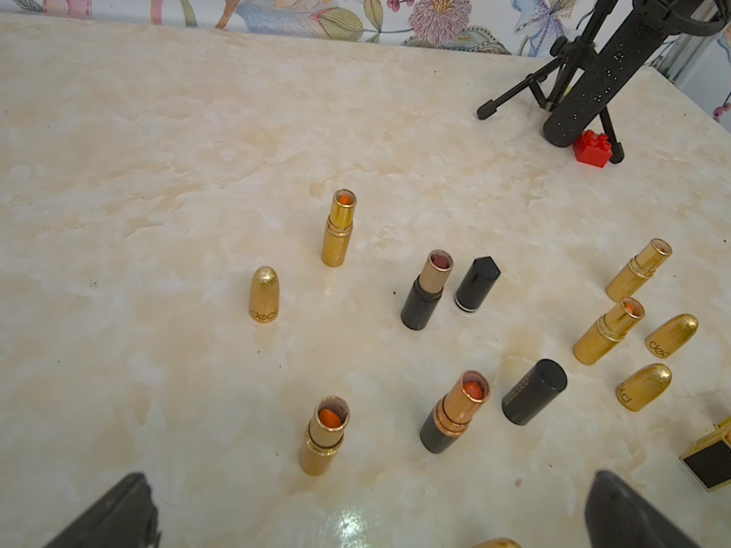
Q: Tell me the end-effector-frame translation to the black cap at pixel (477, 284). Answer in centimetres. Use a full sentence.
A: The TCP reaches the black cap at pixel (477, 284) after a tool-frame translation of 7.5 centimetres to the right, 7.6 centimetres down and 20.8 centimetres forward.
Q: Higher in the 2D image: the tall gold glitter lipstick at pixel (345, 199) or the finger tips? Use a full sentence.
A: The tall gold glitter lipstick at pixel (345, 199) is higher in the 2D image.
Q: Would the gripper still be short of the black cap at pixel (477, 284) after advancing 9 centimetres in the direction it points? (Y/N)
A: Y.
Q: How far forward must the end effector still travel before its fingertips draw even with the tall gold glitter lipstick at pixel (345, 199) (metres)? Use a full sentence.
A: Counting only the direction the gripper points, the tall gold glitter lipstick at pixel (345, 199) is ahead of the jaw tips by 0.219 metres.
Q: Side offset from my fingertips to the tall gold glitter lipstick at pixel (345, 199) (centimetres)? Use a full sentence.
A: The arm's lateral step to align the jaws with the tall gold glitter lipstick at pixel (345, 199) is 1.8 centimetres to the left.
